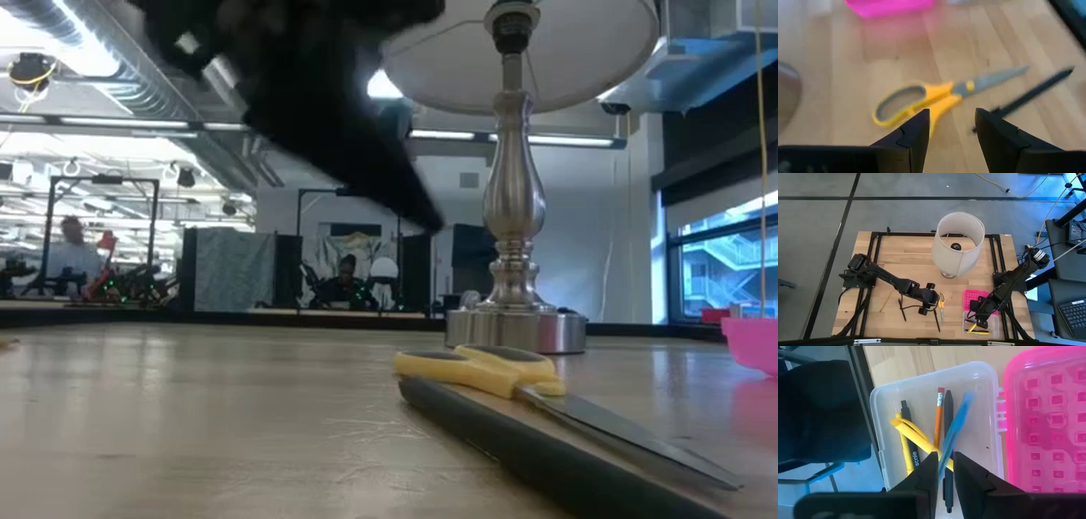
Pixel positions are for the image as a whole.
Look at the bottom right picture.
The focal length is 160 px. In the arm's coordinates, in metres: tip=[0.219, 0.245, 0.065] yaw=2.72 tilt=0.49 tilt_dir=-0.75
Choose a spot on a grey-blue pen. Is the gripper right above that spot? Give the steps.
Grey-blue pen: at (952, 435)
Going straight down, the gripper lands at: (969, 438)
Gap right in the image ≈ -0.014 m
Gap up in the image ≈ 0.006 m
Image right, in the arm's axes = (cos(yaw), sin(yaw)) = (cos(2.72), sin(2.72)) = (-0.912, 0.409)
Image up, in the arm's axes = (-sin(yaw), cos(yaw)) = (-0.409, -0.912)
Move = gap right × image right + gap up × image up = -0.014 × (-0.912, 0.409) + 0.006 × (-0.409, -0.912) = (0.010, -0.011) m
New position = tip + move = (0.219, 0.245) + (0.010, -0.011) = (0.229, 0.234) m
Distance to move = √(0.010² + (-0.011)²) = 0.015 m
Lined up (within 0.02 m)? 0.015 < 0.02, so yes
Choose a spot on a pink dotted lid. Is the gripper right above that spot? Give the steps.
Pink dotted lid: at (1047, 418)
Going straight down, the gripper lands at: (969, 438)
Gap right in the image ≈ 0.067 m
Gap up in the image ≈ 0.026 m
Image right, in the arm's axes = (cos(yaw), sin(yaw)) = (cos(2.72), sin(2.72)) = (-0.912, 0.409)
Image up, in the arm's axes = (-sin(yaw), cos(yaw)) = (-0.409, -0.912)
Move = gap right × image right + gap up × image up = 0.067 × (-0.912, 0.409) + 0.026 × (-0.409, -0.912) = (-0.072, 0.004) m
New position = tip + move = (0.219, 0.245) + (-0.072, 0.004) = (0.147, 0.249) m
Distance to move = √((-0.072)² + 0.004²) = 0.072 m
Lined up (within 0.02 m)? 0.072 ≥ 0.02, so no
